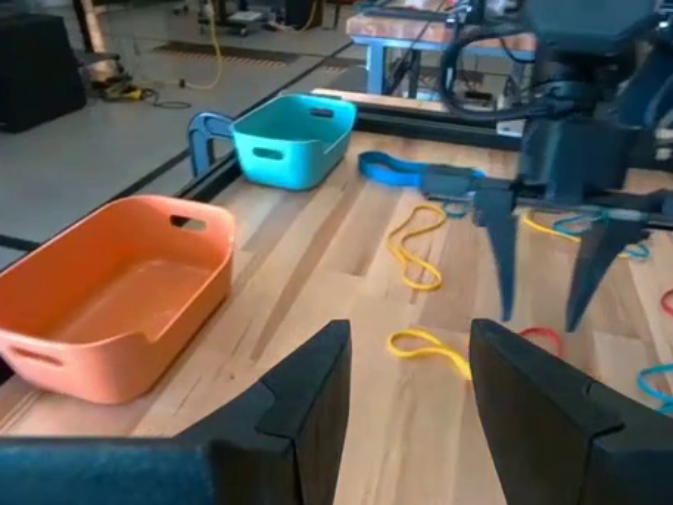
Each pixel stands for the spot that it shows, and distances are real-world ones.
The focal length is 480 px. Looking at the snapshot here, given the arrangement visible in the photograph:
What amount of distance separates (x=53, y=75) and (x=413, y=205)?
342.5 cm

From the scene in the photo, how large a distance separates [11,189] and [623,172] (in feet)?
9.146

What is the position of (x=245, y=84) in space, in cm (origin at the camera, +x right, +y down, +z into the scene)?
(-70.0, -130.4, 379.0)

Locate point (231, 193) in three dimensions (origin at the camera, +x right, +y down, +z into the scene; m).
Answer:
(-0.110, -0.062, 0.519)

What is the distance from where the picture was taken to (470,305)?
1.193 feet

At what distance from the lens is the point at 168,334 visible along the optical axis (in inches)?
11.55

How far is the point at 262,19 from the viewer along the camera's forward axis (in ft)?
18.173

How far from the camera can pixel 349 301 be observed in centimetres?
37.0

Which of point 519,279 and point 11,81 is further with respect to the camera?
point 11,81

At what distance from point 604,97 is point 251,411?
11.65 inches

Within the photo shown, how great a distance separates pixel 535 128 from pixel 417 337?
0.159 m

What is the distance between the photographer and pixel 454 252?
425 millimetres

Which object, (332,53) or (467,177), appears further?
(332,53)

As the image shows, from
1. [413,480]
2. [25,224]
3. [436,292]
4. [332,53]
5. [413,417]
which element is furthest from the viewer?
[332,53]

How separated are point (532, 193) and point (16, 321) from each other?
330 millimetres

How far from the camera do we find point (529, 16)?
236mm

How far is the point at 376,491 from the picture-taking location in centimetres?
24.2

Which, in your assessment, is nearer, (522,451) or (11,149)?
(522,451)

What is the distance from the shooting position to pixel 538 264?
1.341 feet

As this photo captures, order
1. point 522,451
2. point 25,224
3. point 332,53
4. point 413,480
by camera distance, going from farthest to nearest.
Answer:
point 332,53
point 25,224
point 413,480
point 522,451

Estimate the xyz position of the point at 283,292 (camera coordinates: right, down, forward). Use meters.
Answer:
(-0.041, 0.031, 0.379)

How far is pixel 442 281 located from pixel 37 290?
0.287 meters

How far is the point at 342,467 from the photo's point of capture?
0.254 metres
